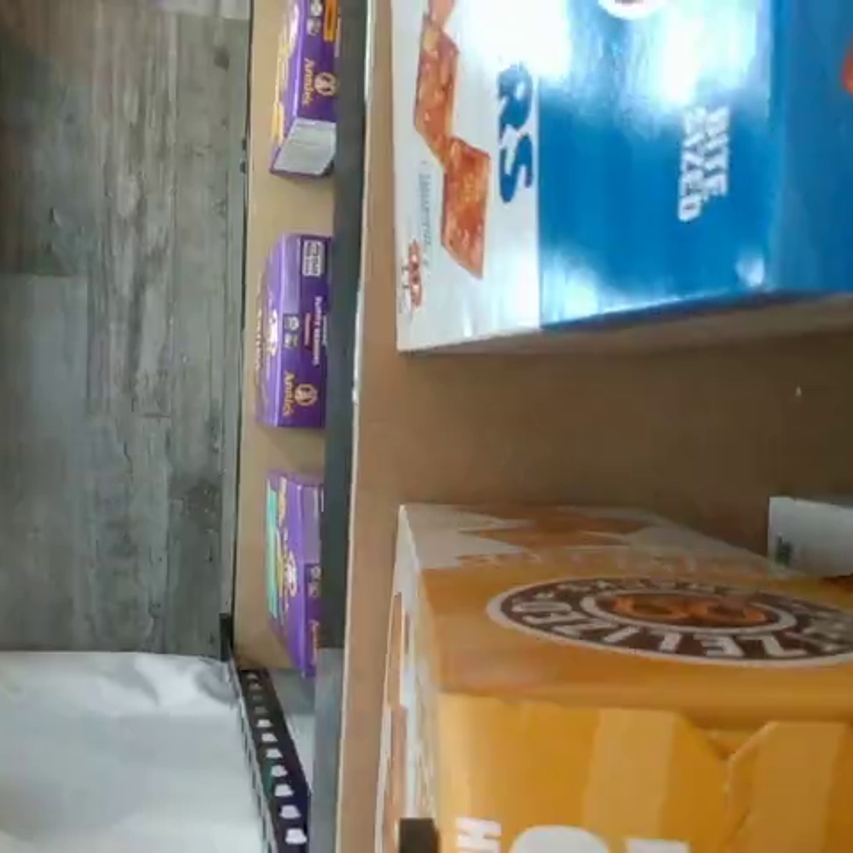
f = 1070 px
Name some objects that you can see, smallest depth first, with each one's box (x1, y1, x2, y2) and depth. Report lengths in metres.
purple box: [256, 235, 331, 428], 0.765 m
purple box: [270, 0, 338, 176], 0.766 m
purple box: [267, 473, 323, 677], 0.800 m

